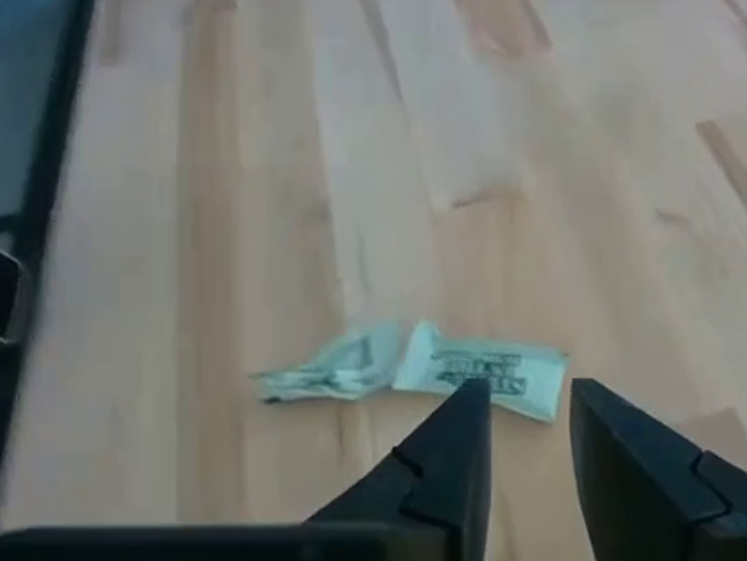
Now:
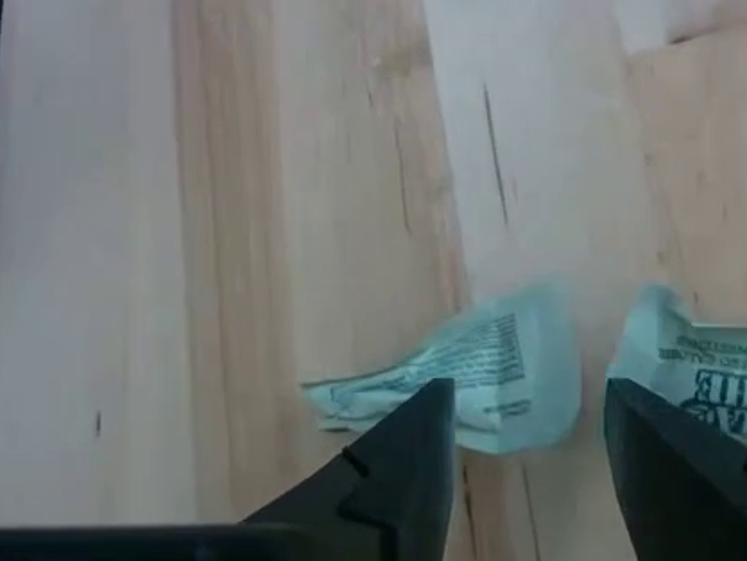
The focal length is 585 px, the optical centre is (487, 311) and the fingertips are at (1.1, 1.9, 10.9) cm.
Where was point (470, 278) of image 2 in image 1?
[347, 322]
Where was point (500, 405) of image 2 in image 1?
[360, 378]
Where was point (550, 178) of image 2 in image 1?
[392, 274]
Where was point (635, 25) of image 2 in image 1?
[438, 198]
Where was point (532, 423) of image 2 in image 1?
[375, 385]
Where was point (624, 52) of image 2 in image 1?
[432, 212]
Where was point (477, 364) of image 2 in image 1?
[349, 359]
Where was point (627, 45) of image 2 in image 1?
[434, 208]
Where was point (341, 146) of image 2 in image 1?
[279, 260]
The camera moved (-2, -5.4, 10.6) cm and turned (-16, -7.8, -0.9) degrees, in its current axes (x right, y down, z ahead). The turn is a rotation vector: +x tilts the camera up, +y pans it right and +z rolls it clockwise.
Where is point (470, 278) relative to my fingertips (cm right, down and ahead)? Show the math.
Same point in image 1: (347, 322)
Lens distortion: small
With the camera's turn undone = (347, 322) rotated by (16, 7.8, 0.9) degrees = (427, 155)
Shift in y = 155 - 278 = -123 px
Pixels from centre = 155 - 311 = -156 px
Depth = (focal length × move down - pixels from centre × move ahead) / shift = (585 × (-5.4) - (-156) × 10.6) / (-123) = (-3159 - (-1653.6)) / (-123) = -1505.4 / (-123) = 12.2 cm
Right of the camera = (x - centre x) × depth / focal length = (470 - 487) × 12.2 / 585 = -0.4 cm
Down from the camera = (y - centre y) × depth / focal length = (278 - 311) × 12.2 / 585 = -0.7 cm
Offset = (right, down, depth) - fingertips = (-0.4, -0.7, 12.2) - (1.1, 1.9, 10.9) = (-1.5, -2.6, 1.3) cm
Between the fingers? no
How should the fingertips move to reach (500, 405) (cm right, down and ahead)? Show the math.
Same point in image 1: (360, 378)
Lens distortion: small
With the camera's turn undone = (360, 378) rotated by (16, 7.8, 0.9) degrees = (442, 212)
Shift in y = 212 - 405 = -193 px
Pixels from centre = 212 - 311 = -99 px
Depth = (focal length × move down - pixels from centre × move ahead) / shift = (585 × (-5.4) - (-99) × 10.6) / (-193) = (-3159 - (-1049.4)) / (-193) = -2109.6 / (-193) = 10.9 cm
Right of the camera = (x - centre x) × depth / focal length = (500 - 487) × 10.9 / 585 = 0.2 cm
Down from the camera = (y - centre y) × depth / focal length = (405 - 311) × 10.9 / 585 = 1.8 cm
Offset = (right, down, depth) - fingertips = (0.2, 1.8, 10.9) - (1.1, 1.9, 10.9) = (-0.9, -0.1, 0.0) cm
Between the fingers? yes
